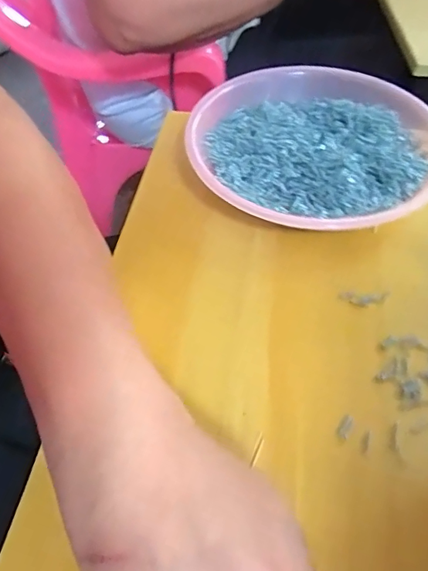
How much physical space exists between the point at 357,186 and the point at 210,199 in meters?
0.107

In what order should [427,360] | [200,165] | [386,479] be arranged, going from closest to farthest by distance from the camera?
[386,479] < [427,360] < [200,165]

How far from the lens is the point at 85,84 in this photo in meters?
0.682

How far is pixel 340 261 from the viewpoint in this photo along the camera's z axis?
308mm

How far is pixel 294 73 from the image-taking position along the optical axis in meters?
0.400

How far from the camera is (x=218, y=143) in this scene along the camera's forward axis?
0.357 meters

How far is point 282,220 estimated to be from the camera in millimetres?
291

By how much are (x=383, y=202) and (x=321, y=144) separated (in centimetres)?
7.9

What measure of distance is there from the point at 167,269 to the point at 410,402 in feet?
0.611

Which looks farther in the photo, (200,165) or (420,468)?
(200,165)

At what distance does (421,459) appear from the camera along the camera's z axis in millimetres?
234

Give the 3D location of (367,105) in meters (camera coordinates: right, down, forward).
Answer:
(0.127, -0.149, 0.379)

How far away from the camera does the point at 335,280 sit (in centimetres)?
30.2

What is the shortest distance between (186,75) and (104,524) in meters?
0.569

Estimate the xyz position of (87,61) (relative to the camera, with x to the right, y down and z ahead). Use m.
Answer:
(-0.170, -0.299, 0.601)

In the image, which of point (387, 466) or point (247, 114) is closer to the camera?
point (387, 466)

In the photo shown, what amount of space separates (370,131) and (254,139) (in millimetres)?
92

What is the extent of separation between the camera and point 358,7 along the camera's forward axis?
580 mm

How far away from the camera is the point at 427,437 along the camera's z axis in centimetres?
24.2

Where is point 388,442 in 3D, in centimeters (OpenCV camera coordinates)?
(9.0, 8.1, 23.8)

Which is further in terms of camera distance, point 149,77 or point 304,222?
point 149,77

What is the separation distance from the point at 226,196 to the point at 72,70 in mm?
432

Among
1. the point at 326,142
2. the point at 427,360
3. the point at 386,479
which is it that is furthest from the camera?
the point at 326,142
